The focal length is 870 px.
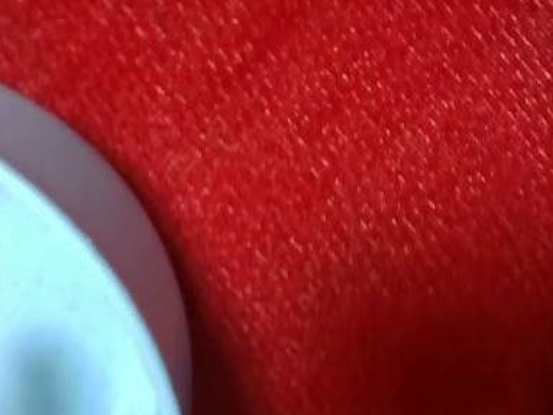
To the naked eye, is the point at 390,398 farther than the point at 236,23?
Yes

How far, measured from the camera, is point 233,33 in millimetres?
154

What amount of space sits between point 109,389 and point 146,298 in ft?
0.18

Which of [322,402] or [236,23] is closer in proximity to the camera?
[236,23]

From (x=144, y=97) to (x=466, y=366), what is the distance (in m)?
0.08

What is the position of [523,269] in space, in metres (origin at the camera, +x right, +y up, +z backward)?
(0.046, -0.012, -0.167)

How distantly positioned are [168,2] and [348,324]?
0.07 m

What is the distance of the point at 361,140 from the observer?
16.0 cm

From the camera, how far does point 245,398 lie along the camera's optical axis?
173 mm

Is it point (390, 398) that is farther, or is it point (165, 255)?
point (390, 398)

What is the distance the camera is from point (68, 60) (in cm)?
15.4

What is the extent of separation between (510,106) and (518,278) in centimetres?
3.3

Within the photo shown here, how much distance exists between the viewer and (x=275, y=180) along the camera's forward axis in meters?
0.16

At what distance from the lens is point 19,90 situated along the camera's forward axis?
0.15m

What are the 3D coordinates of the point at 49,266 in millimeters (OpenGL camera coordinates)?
(-42, -11, -160)

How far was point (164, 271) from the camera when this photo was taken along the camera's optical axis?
0.467ft

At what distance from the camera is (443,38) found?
15.6 cm

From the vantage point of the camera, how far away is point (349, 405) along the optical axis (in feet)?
0.57

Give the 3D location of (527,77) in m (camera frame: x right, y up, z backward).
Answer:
(0.045, 0.023, -0.158)
